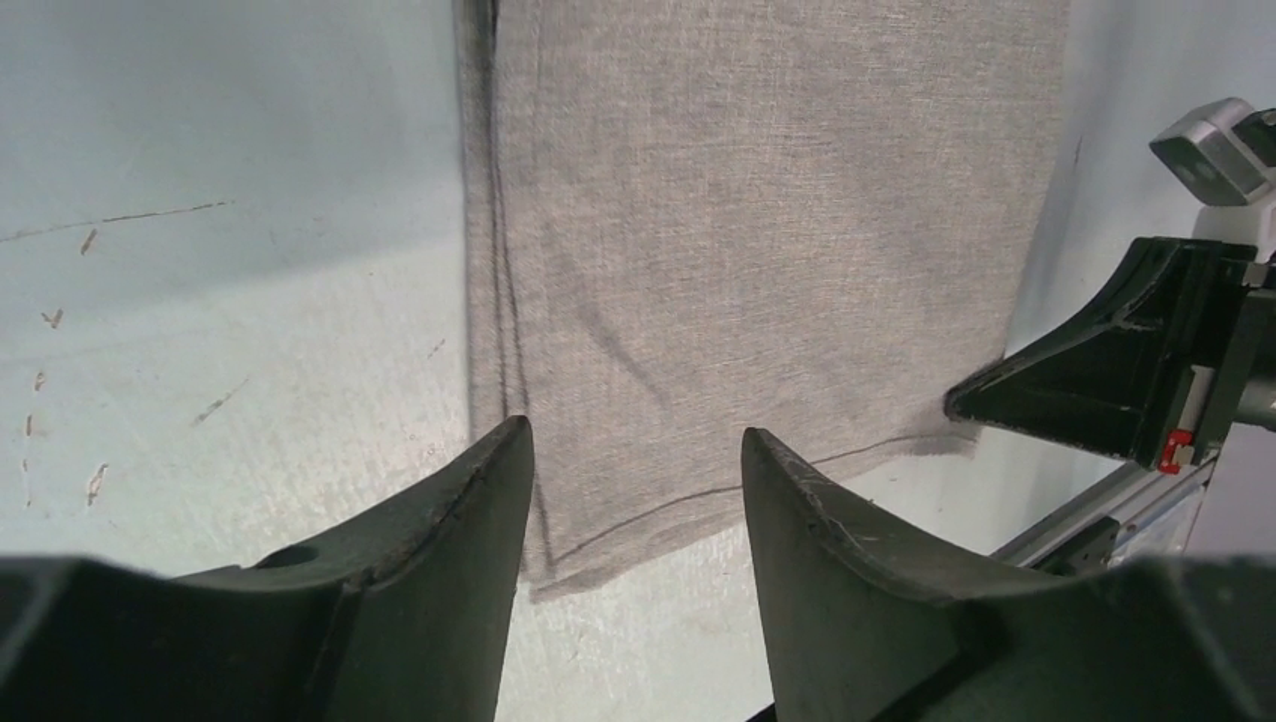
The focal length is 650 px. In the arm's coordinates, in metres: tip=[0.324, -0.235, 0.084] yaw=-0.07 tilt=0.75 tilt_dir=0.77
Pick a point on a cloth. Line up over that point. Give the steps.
Cloth: pixel (759, 164)
Spot straight below the gripper: (516, 352)
Gap right in the image ≈ 0.095 m
Gap up in the image ≈ 0.056 m
Image right, in the arm's axes = (cos(yaw), sin(yaw)) = (cos(-0.07), sin(-0.07)) = (0.998, -0.070)
Image up, in the arm's axes = (-sin(yaw), cos(yaw)) = (0.070, 0.998)
Move = gap right × image right + gap up × image up = 0.095 × (0.998, -0.070) + 0.056 × (0.070, 0.998) = (0.099, 0.049) m
Target = tip + move = (0.324, -0.235) + (0.099, 0.049) = (0.423, -0.186) m
Length of the move = √(0.099² + 0.049²) = 0.110 m
Lined up before the move (within 0.02 m)? 0.110 ≥ 0.02, so no
